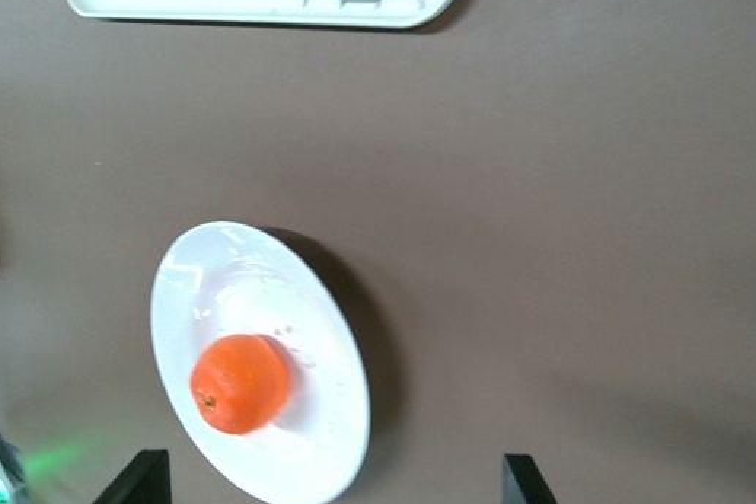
<question>Shifting the gripper to the camera's left: is that moving closer to the orange located at (239, 383)?</question>
<answer>yes</answer>
<question>If the orange located at (239, 383) were pushed to the left in the image, would it end up nearer the photo's centre?</question>
<answer>no</answer>
